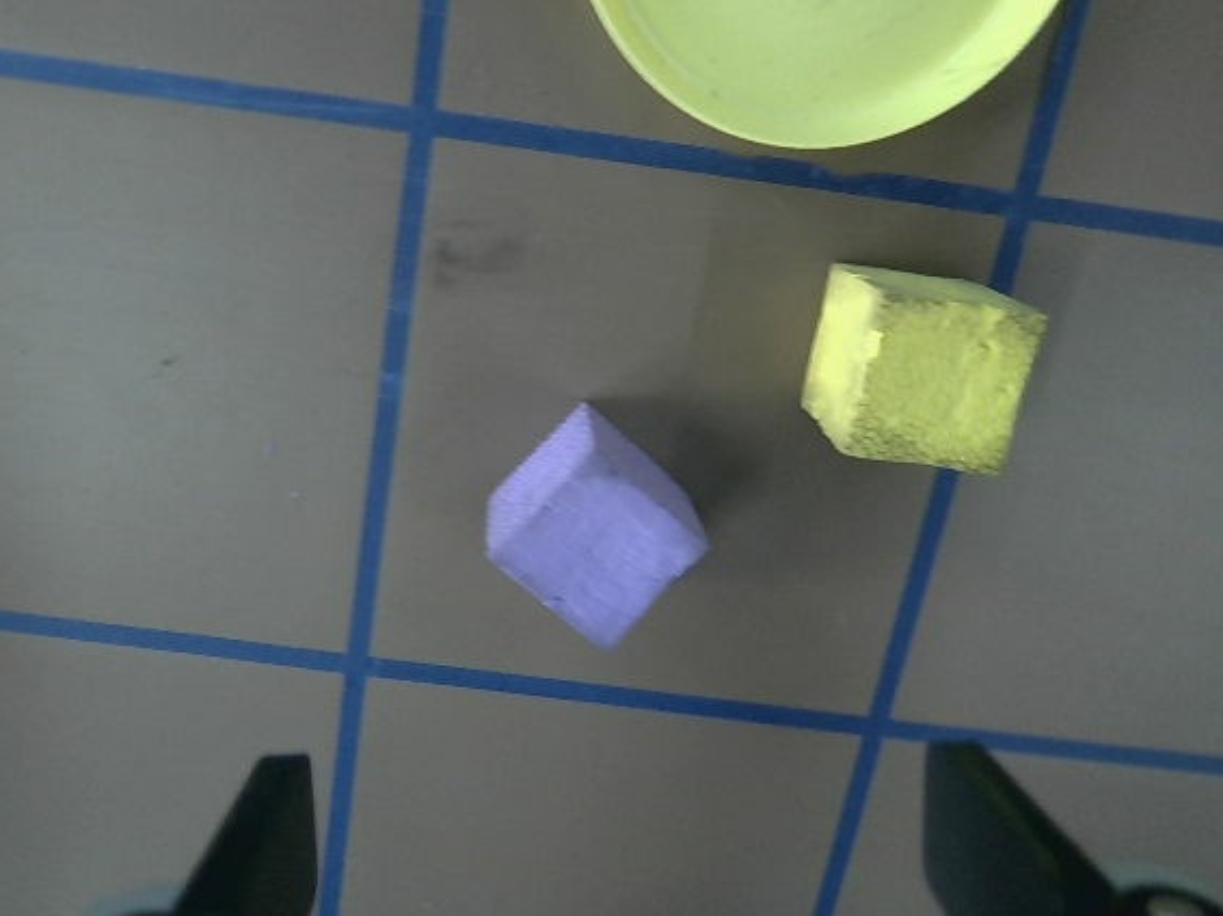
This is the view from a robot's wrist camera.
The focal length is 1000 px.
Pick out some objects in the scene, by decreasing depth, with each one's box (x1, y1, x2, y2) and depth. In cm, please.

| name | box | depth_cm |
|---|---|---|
| purple cube | [486, 404, 709, 648] | 37.0 |
| yellow cube | [802, 264, 1046, 473] | 34.8 |

